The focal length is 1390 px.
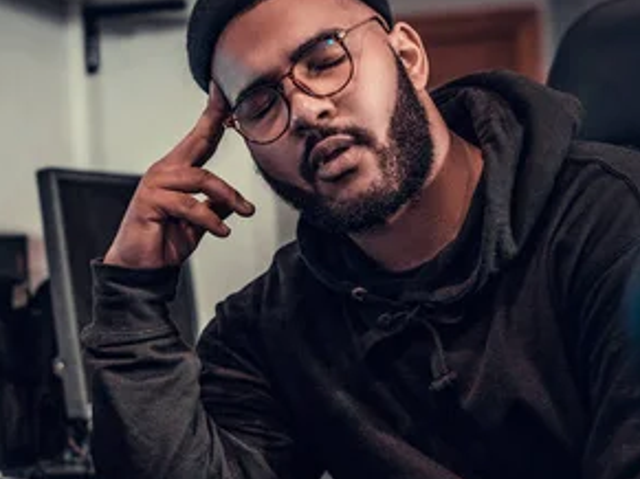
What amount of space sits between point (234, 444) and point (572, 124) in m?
0.50

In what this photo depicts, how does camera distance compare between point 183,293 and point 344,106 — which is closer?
point 344,106

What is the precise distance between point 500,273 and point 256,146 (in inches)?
11.8

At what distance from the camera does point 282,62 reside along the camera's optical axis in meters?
1.50

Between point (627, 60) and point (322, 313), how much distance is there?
0.69 meters

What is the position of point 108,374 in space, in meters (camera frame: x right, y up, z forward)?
(-0.22, -0.14, 1.41)

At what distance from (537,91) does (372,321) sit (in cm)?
31

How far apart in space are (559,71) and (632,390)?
0.88 meters

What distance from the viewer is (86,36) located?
8.70ft

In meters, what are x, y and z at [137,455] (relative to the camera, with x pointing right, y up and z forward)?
(-0.18, -0.22, 1.39)

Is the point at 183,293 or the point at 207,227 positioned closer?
the point at 207,227

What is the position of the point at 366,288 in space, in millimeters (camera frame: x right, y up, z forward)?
(49, -54, 1513)

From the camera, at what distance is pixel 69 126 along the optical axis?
2.64 meters

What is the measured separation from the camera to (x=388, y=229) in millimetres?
1529

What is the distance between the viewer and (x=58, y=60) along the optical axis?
8.53 feet

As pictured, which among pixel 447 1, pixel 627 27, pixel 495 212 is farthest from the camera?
pixel 447 1

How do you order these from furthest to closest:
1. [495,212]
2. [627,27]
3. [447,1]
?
[447,1] > [627,27] > [495,212]

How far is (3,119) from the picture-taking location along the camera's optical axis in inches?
92.6

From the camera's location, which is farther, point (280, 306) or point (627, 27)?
point (627, 27)

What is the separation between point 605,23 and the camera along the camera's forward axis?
2012 millimetres

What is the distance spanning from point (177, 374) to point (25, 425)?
2.06ft

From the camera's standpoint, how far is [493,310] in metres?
1.42

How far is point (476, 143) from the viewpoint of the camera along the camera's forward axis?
1638 mm
